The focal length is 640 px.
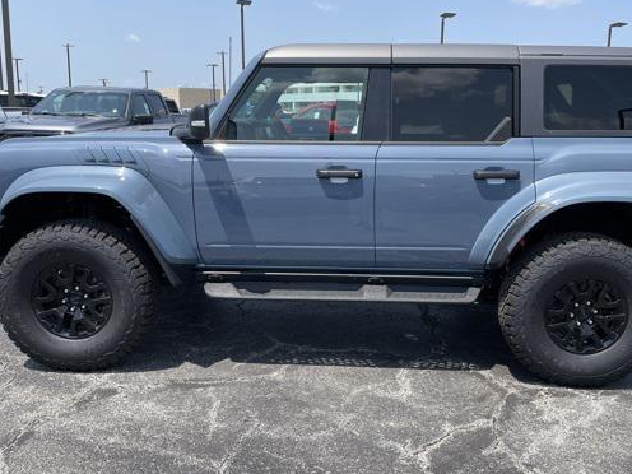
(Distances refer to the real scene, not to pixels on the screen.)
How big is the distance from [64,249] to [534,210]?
107 inches

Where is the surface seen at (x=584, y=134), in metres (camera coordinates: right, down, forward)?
(1.54, -0.59, 3.58)

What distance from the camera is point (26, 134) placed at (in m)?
9.40

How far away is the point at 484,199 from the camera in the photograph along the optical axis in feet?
11.7

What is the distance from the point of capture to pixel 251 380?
12.7 feet

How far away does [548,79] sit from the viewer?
3608 mm

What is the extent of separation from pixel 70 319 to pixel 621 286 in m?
3.27

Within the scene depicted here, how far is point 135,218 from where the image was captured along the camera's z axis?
3.75 m

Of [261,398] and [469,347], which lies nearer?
[261,398]

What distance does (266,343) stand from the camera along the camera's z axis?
4.47m

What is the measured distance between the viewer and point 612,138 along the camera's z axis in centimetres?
356

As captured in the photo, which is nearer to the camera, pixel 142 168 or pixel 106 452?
pixel 106 452

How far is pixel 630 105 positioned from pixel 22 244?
3.65 metres

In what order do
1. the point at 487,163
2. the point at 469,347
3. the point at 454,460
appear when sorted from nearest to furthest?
the point at 454,460
the point at 487,163
the point at 469,347

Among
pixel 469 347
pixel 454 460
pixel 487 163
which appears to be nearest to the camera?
pixel 454 460

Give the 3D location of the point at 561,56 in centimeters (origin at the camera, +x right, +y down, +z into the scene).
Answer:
(142, -105, 362)

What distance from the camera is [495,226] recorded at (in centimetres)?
355

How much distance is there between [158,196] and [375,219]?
127 centimetres

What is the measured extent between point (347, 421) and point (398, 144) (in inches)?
61.5

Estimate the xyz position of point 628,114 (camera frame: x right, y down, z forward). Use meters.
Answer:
(1.80, -0.71, 3.57)

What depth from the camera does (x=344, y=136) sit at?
3.74m

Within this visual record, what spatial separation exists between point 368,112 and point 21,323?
2.43 metres

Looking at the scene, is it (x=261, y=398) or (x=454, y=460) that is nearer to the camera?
(x=454, y=460)
